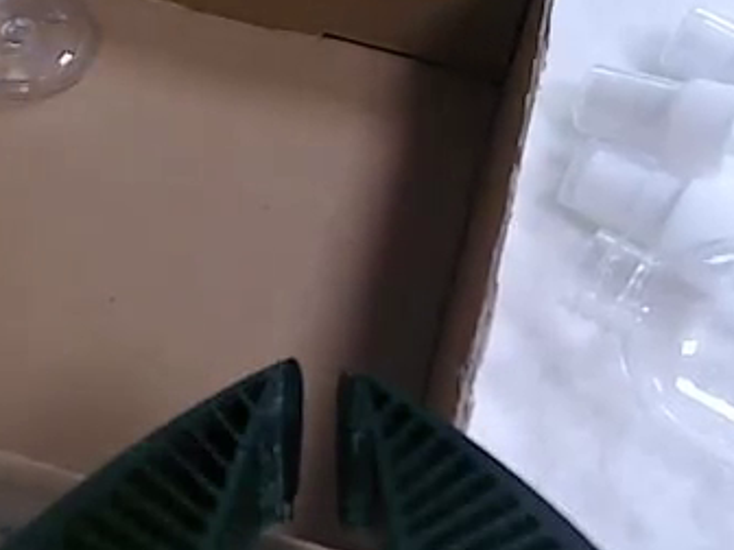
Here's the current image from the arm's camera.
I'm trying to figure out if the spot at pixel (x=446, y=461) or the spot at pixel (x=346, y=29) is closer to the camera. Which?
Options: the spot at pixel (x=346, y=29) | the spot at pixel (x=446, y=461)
the spot at pixel (x=446, y=461)
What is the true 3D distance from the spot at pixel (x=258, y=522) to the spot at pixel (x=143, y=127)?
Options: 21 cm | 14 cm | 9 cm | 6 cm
14 cm
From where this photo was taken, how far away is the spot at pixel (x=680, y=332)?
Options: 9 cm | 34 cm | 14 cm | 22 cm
22 cm
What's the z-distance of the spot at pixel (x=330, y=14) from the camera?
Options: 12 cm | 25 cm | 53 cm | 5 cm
25 cm
